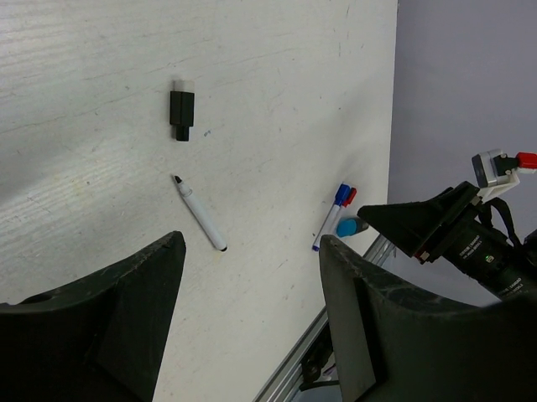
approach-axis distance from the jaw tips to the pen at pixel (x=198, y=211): 78 mm
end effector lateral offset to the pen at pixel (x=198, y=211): left: 45 mm
